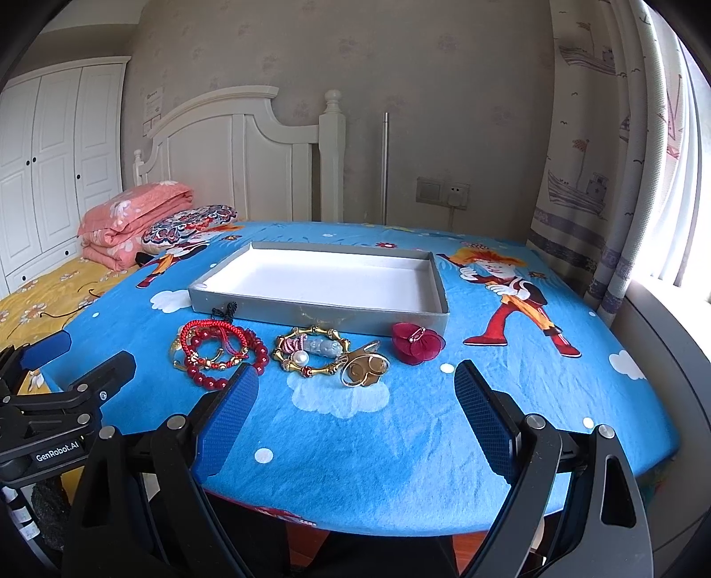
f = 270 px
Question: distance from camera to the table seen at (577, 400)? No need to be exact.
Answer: The camera sees the table seen at (577, 400) at a depth of 18 centimeters.

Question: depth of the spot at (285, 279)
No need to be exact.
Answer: In this image, the depth of the spot at (285, 279) is roughly 37 centimeters.

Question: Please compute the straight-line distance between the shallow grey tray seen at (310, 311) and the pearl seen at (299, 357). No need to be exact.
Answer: In the real scene, the shallow grey tray seen at (310, 311) and the pearl seen at (299, 357) are separated by 5 centimeters, point to point.

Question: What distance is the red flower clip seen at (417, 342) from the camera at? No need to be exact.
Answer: The red flower clip seen at (417, 342) lies at roughly 23 centimeters from the camera.

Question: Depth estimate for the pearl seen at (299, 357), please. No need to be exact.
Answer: The pearl seen at (299, 357) appears at a camera distance of 23 centimeters.

